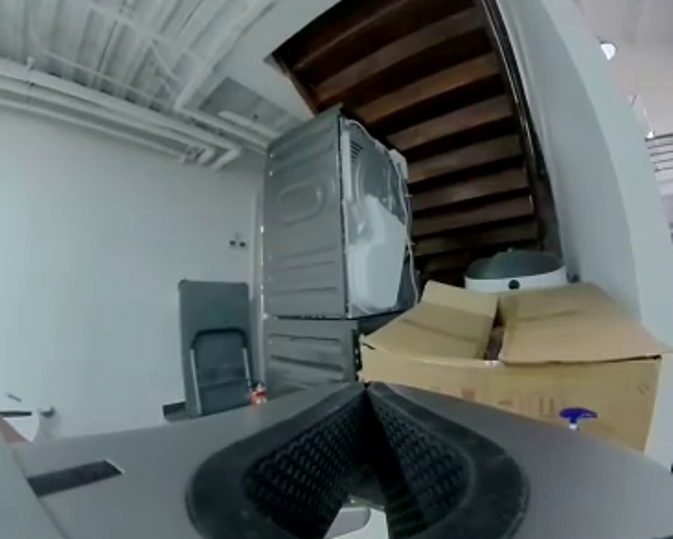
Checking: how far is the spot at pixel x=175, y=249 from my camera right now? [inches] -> 87.1 inches.
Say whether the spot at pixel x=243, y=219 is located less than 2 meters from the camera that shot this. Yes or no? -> No.
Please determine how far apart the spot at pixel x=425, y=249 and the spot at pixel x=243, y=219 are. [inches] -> 71.1 inches.
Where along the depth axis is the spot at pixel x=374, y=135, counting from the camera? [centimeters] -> 116.0 centimeters.
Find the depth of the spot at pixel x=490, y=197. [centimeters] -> 183.5 centimeters.
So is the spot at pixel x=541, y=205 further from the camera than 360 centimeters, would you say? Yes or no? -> No.
